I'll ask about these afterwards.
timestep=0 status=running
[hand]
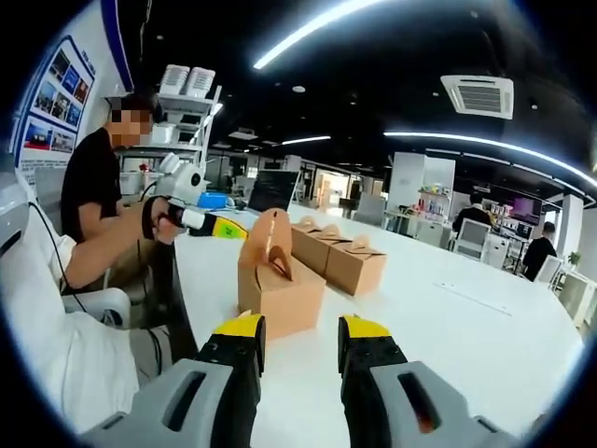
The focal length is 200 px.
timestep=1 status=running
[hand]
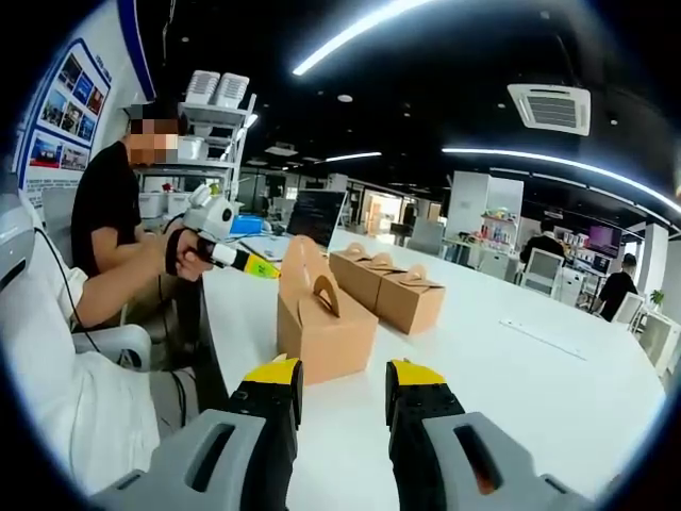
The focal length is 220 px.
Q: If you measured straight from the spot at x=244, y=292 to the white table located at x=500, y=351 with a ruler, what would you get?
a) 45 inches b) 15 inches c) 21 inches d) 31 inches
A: c)
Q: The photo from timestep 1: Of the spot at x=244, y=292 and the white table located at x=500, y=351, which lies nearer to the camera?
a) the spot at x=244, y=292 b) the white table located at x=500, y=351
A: b)
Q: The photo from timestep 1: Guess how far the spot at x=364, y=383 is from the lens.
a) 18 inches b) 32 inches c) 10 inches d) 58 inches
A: c)
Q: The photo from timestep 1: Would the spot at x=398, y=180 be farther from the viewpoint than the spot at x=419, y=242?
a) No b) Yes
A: b)
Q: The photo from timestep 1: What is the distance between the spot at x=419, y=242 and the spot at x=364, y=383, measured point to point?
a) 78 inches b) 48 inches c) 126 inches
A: c)
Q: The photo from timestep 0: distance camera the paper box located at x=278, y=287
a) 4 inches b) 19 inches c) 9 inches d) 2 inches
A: c)
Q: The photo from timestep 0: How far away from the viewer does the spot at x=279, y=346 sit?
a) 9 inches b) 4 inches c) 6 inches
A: a)
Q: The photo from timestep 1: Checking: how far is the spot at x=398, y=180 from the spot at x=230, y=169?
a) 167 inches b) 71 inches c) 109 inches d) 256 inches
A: a)
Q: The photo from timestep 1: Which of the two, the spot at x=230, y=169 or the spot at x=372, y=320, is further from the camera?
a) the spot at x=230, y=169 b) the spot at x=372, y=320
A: a)
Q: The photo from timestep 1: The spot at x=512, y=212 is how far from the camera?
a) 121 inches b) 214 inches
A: a)
